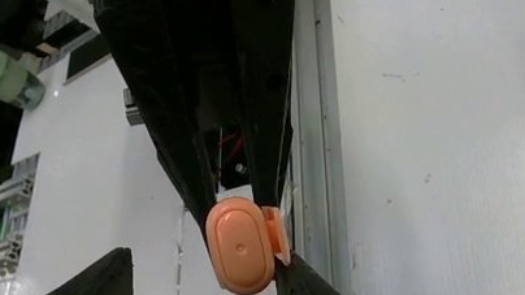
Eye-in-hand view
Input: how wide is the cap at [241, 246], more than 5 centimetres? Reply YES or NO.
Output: NO
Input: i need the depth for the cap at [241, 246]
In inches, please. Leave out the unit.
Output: 4.9
